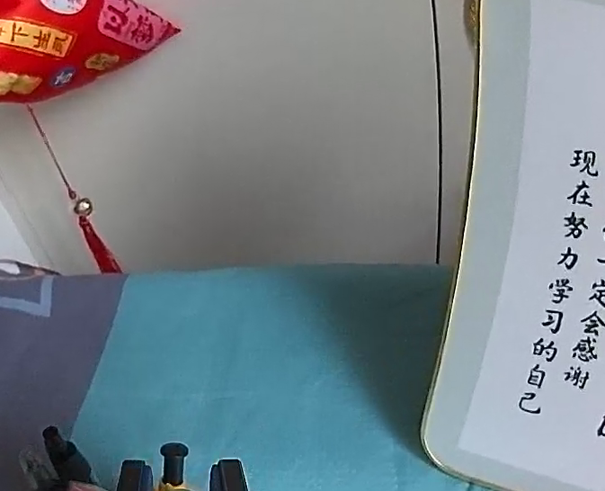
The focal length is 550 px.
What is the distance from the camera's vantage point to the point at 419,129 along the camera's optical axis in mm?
530

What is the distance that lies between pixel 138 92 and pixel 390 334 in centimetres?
35.7

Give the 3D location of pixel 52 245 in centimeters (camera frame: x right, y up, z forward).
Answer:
(-34.0, 0.7, 70.8)

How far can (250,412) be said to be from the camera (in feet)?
1.011

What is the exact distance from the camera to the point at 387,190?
1.919 feet

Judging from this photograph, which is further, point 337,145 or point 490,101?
point 337,145

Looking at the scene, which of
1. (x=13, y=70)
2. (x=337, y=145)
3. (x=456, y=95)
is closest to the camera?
(x=13, y=70)

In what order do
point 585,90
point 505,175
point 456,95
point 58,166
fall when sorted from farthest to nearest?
point 58,166
point 456,95
point 505,175
point 585,90

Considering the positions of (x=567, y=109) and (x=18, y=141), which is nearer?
(x=567, y=109)

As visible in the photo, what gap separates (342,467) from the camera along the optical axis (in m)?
0.276

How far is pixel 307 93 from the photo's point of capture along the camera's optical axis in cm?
51.8

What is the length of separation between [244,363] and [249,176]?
29.7 cm

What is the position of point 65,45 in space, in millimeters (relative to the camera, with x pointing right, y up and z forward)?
(-178, 166, 394)

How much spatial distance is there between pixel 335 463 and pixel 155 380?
0.128 meters

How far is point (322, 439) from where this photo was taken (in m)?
0.290

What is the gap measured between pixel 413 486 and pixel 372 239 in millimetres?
390

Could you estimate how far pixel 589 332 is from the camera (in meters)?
0.216

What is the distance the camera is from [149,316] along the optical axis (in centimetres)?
37.4

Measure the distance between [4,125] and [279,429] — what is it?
497 mm

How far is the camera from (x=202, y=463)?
285 mm

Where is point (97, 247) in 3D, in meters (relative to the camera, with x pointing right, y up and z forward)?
(-0.207, 0.001, 0.536)

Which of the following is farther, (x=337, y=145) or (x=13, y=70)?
(x=337, y=145)

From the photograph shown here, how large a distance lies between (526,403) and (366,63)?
34.7cm
